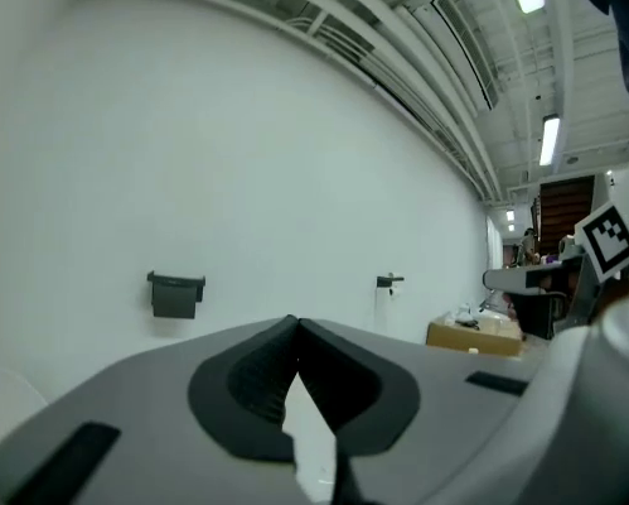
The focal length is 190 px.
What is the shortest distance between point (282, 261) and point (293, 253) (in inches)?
2.41

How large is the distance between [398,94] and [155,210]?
1.942 metres

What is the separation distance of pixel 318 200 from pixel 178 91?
800 mm

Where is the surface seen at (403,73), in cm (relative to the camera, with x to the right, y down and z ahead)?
(69.1, -125.6, 96.3)

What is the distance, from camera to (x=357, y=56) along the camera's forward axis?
93.5 cm

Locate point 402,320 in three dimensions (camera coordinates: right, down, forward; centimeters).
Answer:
(66.4, 51.5, 136.3)

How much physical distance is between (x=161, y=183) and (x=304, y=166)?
619mm

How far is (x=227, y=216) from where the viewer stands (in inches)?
25.84

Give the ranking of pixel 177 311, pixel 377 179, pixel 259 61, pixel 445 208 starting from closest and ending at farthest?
1. pixel 177 311
2. pixel 259 61
3. pixel 377 179
4. pixel 445 208

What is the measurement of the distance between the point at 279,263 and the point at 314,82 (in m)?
1.072

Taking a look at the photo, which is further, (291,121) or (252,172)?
(291,121)

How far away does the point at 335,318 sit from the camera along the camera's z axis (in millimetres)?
975

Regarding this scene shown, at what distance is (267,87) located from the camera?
710 millimetres

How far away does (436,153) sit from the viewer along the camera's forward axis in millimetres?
1897

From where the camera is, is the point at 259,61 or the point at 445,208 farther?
the point at 445,208

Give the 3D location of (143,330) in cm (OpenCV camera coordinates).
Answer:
(-57.9, 29.0, 49.0)

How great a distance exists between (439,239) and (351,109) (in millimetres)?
1500

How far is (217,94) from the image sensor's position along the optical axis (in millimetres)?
580

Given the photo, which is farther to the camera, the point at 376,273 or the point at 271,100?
the point at 376,273

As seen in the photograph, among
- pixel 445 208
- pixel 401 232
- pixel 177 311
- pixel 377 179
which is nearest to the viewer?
pixel 177 311

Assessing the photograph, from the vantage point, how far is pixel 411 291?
4.673 feet

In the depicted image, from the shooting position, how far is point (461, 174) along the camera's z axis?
2.563 m

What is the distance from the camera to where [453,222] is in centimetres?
207.2
